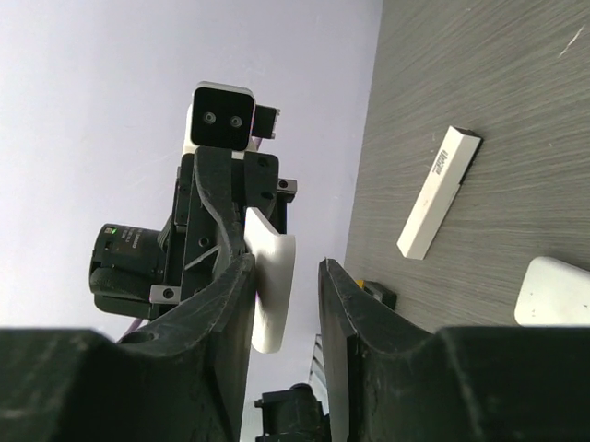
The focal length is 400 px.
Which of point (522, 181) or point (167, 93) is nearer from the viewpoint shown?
point (522, 181)

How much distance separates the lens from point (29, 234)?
0.685 m

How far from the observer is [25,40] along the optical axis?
0.683m

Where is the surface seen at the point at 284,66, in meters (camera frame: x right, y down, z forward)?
(-0.021, -0.303, 0.780)

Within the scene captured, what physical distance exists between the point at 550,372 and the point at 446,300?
1.332ft

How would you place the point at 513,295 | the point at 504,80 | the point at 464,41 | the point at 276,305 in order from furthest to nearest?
1. the point at 464,41
2. the point at 504,80
3. the point at 513,295
4. the point at 276,305

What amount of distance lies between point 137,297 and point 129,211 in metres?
0.462

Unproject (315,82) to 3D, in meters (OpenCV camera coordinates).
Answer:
(0.041, -0.276, 0.794)

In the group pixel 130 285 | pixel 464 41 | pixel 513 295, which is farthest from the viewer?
pixel 464 41

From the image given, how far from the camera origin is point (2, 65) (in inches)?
26.59

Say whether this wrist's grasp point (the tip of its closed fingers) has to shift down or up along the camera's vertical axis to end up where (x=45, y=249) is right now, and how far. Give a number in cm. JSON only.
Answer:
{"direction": "down", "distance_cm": 3.2}

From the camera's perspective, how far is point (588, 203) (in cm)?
27.1

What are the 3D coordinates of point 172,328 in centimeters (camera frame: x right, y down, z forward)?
(-2.5, 2.2, 8.0)

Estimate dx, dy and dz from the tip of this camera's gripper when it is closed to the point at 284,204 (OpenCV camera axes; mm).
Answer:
(-4, -28, 124)

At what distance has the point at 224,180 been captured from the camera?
0.761 feet

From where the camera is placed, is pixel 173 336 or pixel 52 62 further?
pixel 52 62

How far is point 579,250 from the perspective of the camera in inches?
10.68

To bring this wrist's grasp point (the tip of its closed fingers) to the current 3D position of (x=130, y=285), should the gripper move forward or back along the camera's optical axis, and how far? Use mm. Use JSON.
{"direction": "forward", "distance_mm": 145}

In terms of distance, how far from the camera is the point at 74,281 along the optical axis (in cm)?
70.0

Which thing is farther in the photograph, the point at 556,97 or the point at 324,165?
the point at 324,165

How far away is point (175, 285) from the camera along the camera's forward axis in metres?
0.255

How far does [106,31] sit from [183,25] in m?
0.137

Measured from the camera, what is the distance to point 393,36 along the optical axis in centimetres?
66.0

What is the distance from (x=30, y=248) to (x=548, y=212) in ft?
2.486

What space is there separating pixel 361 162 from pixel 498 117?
34.6 cm

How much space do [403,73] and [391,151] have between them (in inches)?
4.71

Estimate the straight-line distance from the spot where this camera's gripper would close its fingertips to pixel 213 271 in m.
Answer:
0.080
